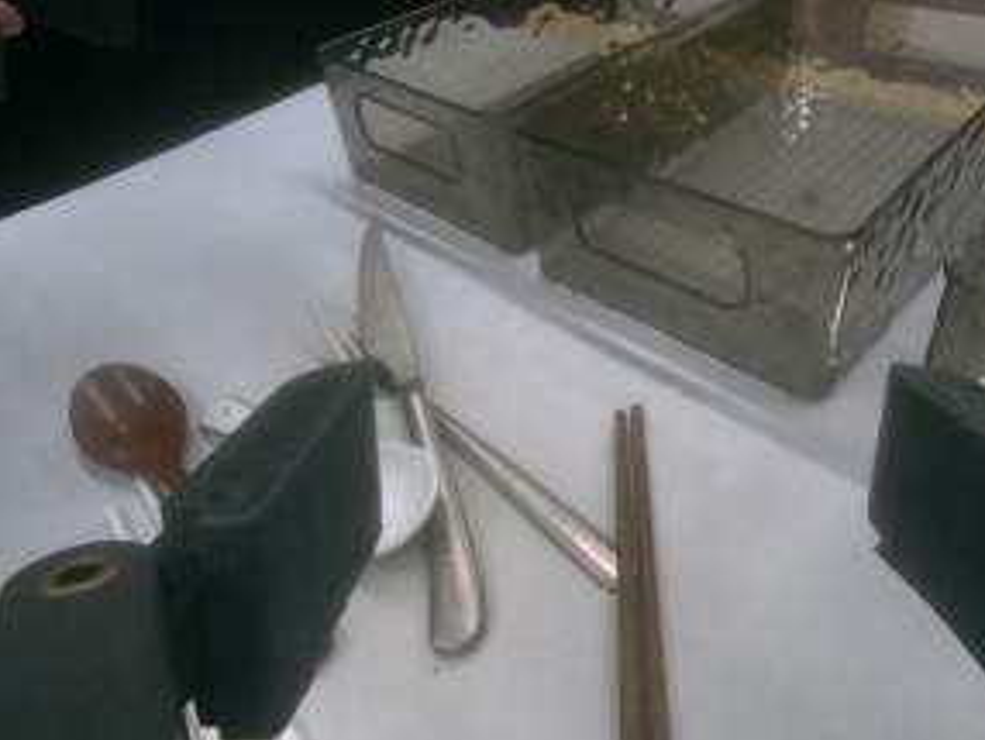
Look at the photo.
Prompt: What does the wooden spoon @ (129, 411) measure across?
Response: Probably around 45 mm.

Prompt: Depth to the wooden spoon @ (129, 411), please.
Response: 289 mm, roughly.

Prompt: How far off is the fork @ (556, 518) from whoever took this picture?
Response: It's 259 mm away.

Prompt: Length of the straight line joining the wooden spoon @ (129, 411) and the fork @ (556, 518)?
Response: Around 172 mm.

